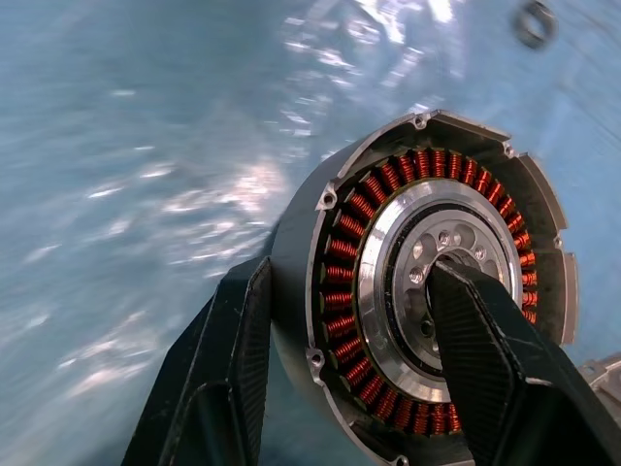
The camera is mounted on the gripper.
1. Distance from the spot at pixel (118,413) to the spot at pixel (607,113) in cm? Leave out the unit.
25.1
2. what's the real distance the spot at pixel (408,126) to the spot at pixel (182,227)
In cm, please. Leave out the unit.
7.2
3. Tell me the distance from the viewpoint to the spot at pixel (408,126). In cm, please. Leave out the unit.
10.7
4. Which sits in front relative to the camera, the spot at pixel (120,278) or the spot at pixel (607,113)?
spot at pixel (120,278)
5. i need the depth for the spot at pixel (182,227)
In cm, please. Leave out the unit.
11.6
